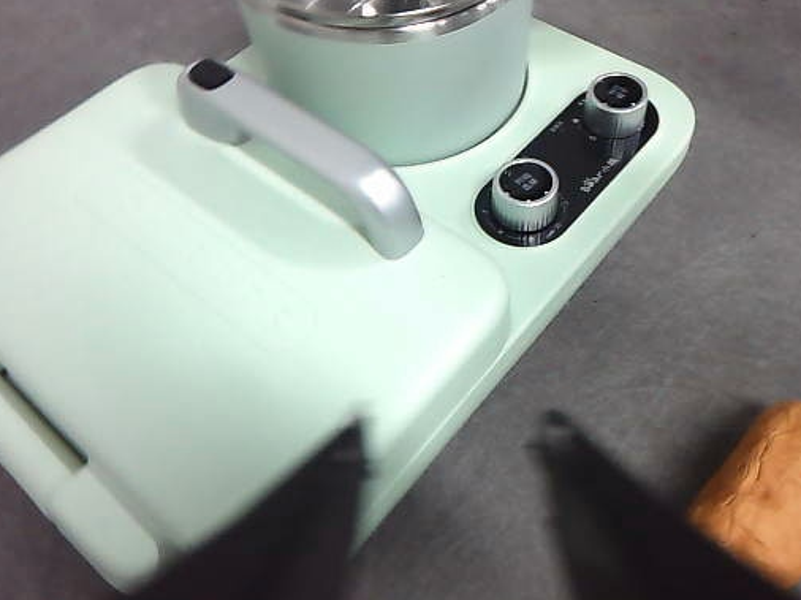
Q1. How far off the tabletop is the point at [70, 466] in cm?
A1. 7.2 centimetres

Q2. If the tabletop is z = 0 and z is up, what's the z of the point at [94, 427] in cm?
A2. 8.6 centimetres

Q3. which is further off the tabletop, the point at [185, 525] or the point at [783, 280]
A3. the point at [185, 525]

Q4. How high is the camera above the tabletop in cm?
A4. 34.2 centimetres

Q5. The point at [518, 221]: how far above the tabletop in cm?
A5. 6.7 centimetres

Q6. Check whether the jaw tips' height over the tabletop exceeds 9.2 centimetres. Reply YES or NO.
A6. YES

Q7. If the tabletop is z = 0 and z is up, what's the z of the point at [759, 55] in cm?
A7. 0.0 centimetres

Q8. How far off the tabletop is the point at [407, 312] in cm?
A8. 8.8 centimetres

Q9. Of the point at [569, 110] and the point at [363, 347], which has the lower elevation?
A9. the point at [569, 110]

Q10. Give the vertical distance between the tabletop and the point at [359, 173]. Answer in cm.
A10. 12.5 centimetres

